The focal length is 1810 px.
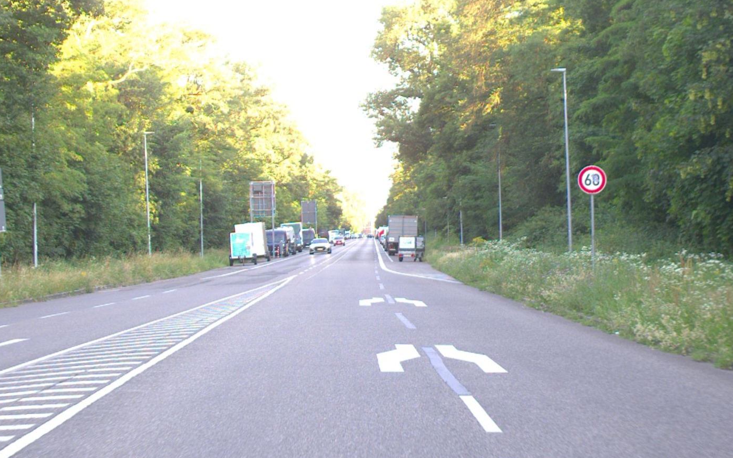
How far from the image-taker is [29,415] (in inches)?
632

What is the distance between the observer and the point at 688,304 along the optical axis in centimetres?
2702

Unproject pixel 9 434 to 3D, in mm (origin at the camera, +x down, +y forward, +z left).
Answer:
(1636, 14432, 2859)

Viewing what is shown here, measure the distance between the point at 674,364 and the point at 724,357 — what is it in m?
0.88

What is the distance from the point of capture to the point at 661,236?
61.0 meters

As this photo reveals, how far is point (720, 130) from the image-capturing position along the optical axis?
43.1m

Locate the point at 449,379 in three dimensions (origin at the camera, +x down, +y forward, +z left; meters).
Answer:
(1.66, 20.09, -0.93)

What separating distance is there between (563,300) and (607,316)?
696 cm

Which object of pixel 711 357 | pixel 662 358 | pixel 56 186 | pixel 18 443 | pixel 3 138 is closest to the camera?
pixel 18 443

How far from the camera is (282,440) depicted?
1419 cm

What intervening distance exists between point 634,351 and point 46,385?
9.11m

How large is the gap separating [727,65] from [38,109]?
29.1 m

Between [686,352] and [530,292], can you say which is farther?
[530,292]

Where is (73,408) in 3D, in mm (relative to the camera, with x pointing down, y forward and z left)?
(1650, 16701, 2712)

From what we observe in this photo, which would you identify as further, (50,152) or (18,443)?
(50,152)

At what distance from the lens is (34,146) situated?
2969 inches

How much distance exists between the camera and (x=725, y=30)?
44.6 m

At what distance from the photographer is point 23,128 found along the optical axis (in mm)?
75069

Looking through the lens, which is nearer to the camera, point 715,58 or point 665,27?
point 715,58

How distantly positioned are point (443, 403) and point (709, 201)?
34.1 m

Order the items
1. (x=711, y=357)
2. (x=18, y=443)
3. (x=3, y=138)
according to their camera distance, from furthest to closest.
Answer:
(x=3, y=138) > (x=711, y=357) > (x=18, y=443)

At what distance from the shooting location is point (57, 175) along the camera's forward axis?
74043 millimetres

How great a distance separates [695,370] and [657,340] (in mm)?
4174
